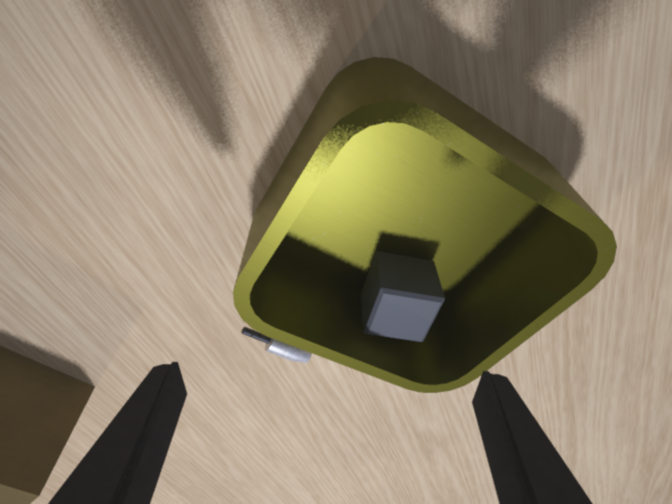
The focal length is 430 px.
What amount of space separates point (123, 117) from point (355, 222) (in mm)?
87

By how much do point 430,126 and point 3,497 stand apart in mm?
231

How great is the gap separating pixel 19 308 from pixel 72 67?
0.396ft

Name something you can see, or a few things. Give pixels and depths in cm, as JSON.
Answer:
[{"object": "tray", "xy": [418, 216], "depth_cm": 16.2}, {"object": "plug", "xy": [279, 347], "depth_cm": 19.8}, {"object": "block", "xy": [400, 297], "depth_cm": 15.4}]

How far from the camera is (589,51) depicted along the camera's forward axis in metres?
0.131

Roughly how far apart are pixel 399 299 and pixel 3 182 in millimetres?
149

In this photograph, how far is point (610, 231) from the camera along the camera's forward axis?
12.2cm

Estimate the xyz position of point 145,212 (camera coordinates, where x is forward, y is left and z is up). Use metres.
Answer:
(0.164, 0.073, 0.015)

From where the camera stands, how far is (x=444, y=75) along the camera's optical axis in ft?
0.441

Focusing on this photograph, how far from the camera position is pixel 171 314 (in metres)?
0.198

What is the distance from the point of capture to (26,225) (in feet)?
0.550

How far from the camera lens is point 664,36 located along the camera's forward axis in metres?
0.128

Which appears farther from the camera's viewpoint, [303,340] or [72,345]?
[72,345]

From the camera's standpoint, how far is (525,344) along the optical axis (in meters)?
0.212

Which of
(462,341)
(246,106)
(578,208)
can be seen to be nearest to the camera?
(578,208)

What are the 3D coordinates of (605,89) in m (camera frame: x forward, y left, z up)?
(0.137, -0.086, 0.052)

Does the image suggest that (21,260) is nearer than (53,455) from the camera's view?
Yes

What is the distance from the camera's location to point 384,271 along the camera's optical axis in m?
0.161
